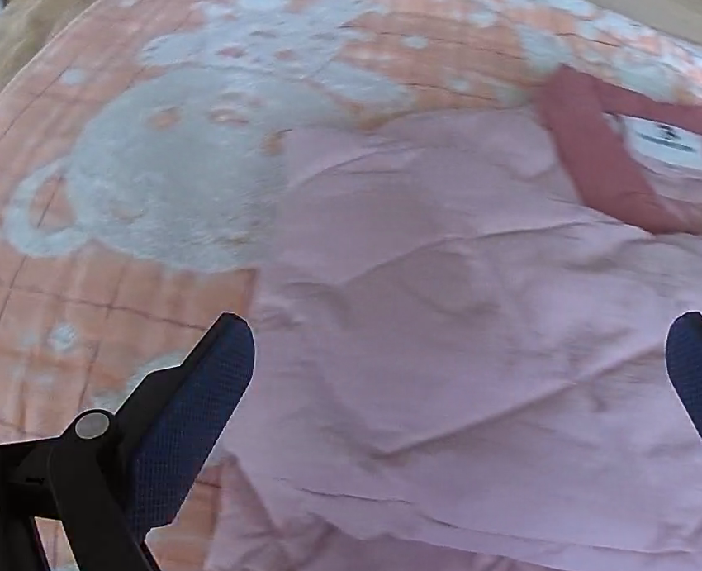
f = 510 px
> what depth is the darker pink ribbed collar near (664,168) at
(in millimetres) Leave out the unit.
330
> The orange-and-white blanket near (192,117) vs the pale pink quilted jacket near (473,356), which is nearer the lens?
pale pink quilted jacket
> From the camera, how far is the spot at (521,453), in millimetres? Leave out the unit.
178
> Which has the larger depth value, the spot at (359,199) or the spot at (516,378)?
spot at (359,199)
